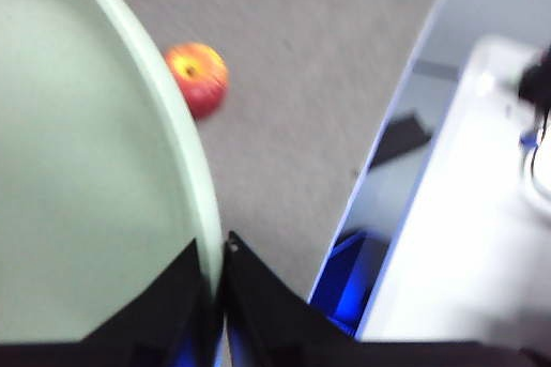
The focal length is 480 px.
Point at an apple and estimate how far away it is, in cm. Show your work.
Pixel: (198, 66)
Edges: (186, 43), (217, 107)
Span in pixels = sqrt((217 - 186)^2 + (107 - 43)^2) = 71 px
True span: about 7.1 cm
Distance = focal length * true span / span in pixels = 480 * 7.1 / 71 = 48.0 cm
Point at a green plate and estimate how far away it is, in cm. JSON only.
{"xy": [43, 170], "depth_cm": 18.3}
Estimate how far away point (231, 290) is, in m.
0.104
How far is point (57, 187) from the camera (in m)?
0.181
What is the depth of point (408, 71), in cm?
51.8
